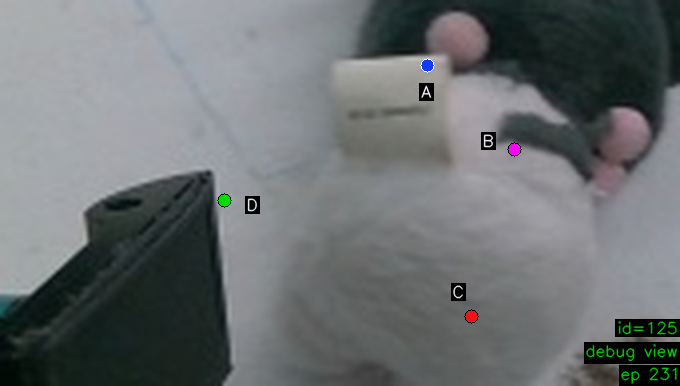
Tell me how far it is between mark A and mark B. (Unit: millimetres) 19mm
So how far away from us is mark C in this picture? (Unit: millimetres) 127mm
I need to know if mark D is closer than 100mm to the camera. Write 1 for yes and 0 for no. 0
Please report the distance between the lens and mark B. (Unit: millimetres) 133mm
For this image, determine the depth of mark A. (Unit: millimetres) 130mm
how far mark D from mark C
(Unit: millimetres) 81mm
